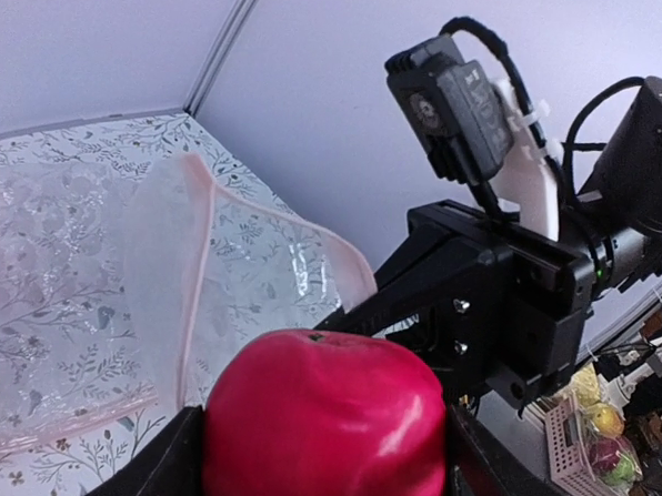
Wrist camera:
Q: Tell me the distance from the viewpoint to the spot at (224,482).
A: 7.5 cm
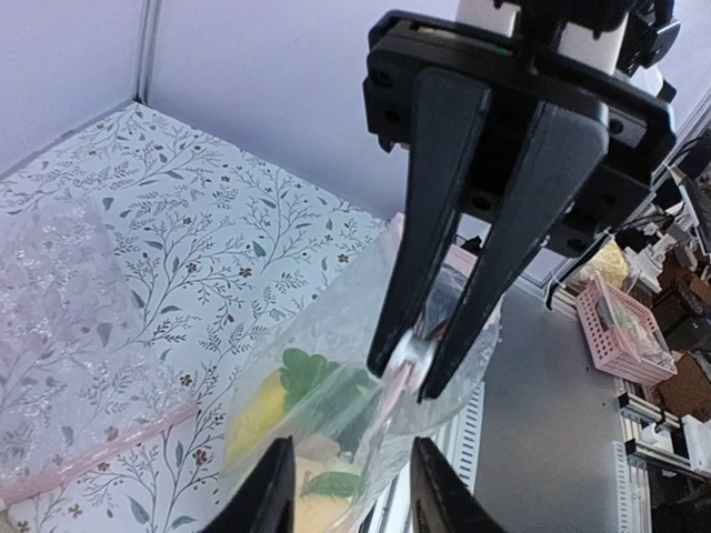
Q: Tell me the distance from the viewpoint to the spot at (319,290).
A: 53.9 cm
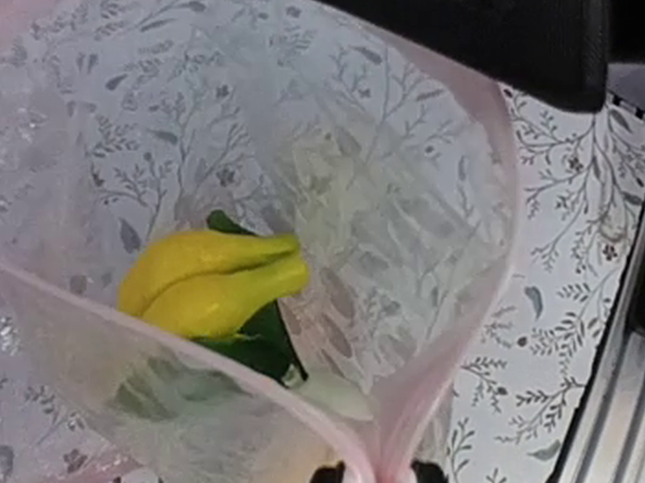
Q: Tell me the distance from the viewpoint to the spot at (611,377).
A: 44.0 cm
